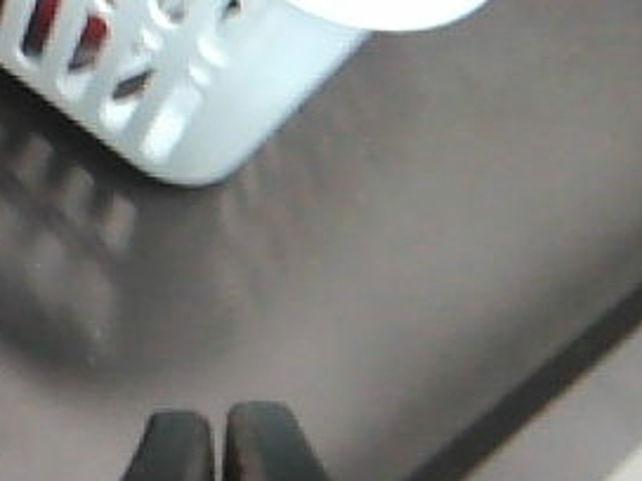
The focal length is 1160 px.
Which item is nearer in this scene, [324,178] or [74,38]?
[74,38]

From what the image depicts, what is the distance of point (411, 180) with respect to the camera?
1.367 feet

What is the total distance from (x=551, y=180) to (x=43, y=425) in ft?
0.71

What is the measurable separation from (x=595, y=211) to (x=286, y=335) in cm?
14.4

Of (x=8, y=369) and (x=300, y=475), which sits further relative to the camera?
(x=8, y=369)

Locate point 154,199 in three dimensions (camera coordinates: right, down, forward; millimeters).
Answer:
(-53, -13, 368)

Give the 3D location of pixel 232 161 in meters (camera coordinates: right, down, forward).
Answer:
(-0.027, -0.024, 0.360)

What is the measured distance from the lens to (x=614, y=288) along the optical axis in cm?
43.1

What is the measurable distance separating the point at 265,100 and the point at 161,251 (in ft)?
0.22

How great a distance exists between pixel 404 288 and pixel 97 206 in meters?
0.11

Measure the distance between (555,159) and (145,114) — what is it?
7.28 inches

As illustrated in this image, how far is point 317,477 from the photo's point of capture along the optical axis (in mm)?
102

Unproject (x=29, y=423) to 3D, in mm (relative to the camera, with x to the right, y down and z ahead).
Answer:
(-79, 50, 317)

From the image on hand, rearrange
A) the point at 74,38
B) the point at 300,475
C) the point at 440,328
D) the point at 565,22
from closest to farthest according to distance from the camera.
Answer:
the point at 300,475, the point at 74,38, the point at 440,328, the point at 565,22

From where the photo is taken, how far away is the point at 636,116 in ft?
1.57

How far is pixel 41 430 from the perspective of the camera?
317mm

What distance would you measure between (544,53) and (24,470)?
272mm

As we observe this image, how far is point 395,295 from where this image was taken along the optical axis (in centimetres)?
39.1

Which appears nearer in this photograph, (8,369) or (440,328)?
(8,369)

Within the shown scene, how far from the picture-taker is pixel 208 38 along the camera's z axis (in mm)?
294

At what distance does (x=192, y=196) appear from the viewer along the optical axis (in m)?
0.38

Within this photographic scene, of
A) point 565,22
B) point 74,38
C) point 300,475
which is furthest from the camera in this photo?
point 565,22

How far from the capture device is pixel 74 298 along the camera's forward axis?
340 millimetres
